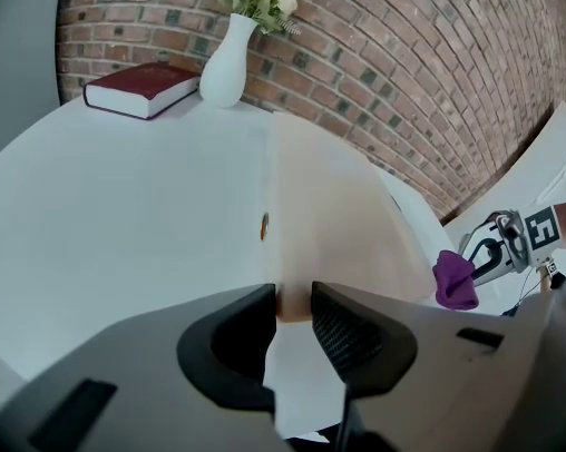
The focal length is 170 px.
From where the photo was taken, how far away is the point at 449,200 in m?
0.821

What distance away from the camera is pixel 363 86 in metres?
0.365

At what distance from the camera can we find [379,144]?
1.729 ft

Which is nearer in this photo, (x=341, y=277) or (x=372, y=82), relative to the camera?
(x=341, y=277)

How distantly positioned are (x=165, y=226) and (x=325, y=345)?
178mm

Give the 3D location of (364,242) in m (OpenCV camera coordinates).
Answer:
(0.088, 0.019, 0.173)

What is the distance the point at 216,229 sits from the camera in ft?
0.604

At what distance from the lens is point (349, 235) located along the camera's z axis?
6.65 inches

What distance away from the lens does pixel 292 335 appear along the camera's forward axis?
15.9 cm

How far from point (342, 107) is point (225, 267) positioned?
0.540 metres

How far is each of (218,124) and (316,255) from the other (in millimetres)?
315

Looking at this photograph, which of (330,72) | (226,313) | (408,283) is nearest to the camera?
(226,313)

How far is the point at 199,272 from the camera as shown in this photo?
0.506ft

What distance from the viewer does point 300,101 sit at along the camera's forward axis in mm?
417

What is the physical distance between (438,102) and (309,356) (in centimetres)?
80.5

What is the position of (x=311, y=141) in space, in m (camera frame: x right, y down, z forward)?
(0.048, -0.143, 0.262)

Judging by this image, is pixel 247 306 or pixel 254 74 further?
pixel 254 74

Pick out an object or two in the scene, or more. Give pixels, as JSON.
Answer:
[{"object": "brick wall", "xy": [407, 41]}]
